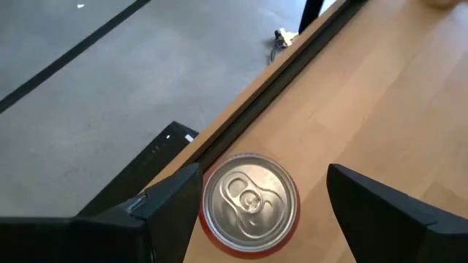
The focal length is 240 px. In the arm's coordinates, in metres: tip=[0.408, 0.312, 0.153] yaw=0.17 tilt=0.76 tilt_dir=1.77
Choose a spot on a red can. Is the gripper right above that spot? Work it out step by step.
Red can: pixel (249, 203)
Going straight down, the gripper lands at: (255, 186)
Gap right in the picture: about -0.004 m
Gap up in the picture: about -0.010 m
Picture right, in the arm's axes = (cos(yaw), sin(yaw)) = (cos(0.17), sin(0.17)) = (0.986, 0.169)
Picture up, in the arm's axes = (-sin(yaw), cos(yaw)) = (-0.169, 0.986)
Move = gap right * picture right + gap up * picture up = -0.004 * (0.986, 0.169) + (-0.010) * (-0.169, 0.986) = (-0.002, -0.011) m
New position = tip + move = (0.408, 0.312) + (-0.002, -0.011) = (0.406, 0.301) m
Length of the move = sqrt((-0.002)^2 + (-0.011)^2) = 0.011 m
Lined up (within 0.02 m)? 0.011 < 0.02, so yes
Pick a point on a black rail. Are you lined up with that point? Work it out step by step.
Black rail: pixel (293, 66)
Going straight down, the gripper lands at: (255, 186)
Gap right in the picture: about 0.056 m
Gap up in the picture: about 0.165 m
Picture right, in the arm's axes = (cos(yaw), sin(yaw)) = (cos(0.17), sin(0.17)) = (0.986, 0.169)
Picture up, in the arm's axes = (-sin(yaw), cos(yaw)) = (-0.169, 0.986)
Move = gap right * picture right + gap up * picture up = 0.056 * (0.986, 0.169) + 0.165 * (-0.169, 0.986) = (0.027, 0.172) m
New position = tip + move = (0.408, 0.312) + (0.027, 0.172) = (0.435, 0.484) m
Length of the move = sqrt(0.027^2 + 0.172^2) = 0.174 m
Lined up (within 0.02 m)? 0.174 >= 0.02, so no
